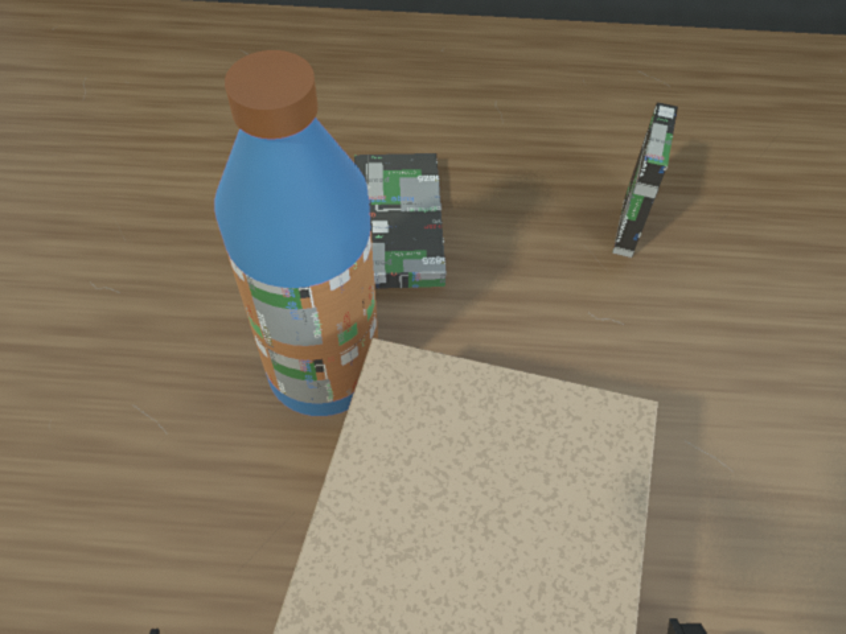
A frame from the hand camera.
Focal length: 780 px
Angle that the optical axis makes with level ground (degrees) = 57
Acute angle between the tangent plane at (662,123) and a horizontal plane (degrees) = 0
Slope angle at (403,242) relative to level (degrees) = 0
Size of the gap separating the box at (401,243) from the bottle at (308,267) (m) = 0.022
